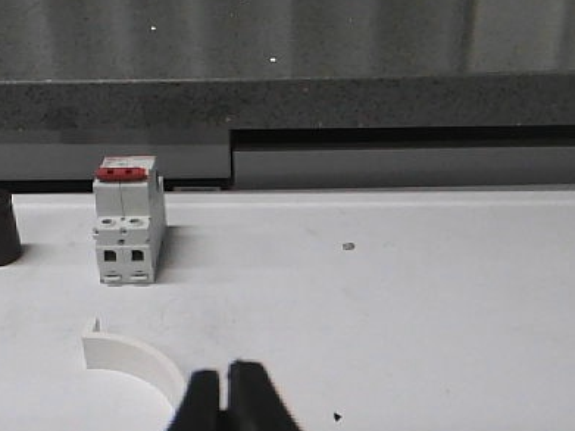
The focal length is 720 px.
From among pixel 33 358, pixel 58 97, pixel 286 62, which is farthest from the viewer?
pixel 286 62

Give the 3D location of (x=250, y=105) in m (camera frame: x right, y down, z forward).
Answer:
(-0.028, -0.083, 0.544)

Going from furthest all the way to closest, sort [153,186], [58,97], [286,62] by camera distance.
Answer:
[286,62] > [58,97] > [153,186]

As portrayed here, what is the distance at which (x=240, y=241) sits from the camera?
0.514 meters

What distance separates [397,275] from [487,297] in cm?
5.6

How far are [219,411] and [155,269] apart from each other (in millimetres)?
381

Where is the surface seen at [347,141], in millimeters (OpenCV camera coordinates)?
(48, -59, 585)

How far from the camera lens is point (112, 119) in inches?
21.44

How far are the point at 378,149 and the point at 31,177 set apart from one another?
0.279 m

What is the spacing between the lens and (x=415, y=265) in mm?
488

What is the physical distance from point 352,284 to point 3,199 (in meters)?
0.238

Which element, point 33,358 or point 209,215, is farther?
point 209,215

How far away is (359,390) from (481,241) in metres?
0.182

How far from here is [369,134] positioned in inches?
23.21

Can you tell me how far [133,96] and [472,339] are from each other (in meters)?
0.295

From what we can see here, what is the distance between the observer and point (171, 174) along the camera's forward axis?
587 millimetres

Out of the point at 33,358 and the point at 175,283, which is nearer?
the point at 33,358

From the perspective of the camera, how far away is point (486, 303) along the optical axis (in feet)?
1.476

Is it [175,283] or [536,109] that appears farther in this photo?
[536,109]

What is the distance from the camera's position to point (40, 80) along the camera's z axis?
533 millimetres

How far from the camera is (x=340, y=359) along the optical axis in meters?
0.401

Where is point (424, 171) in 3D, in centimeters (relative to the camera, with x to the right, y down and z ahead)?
(10.8, -3.5, 59.2)

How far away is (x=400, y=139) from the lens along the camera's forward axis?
0.589m
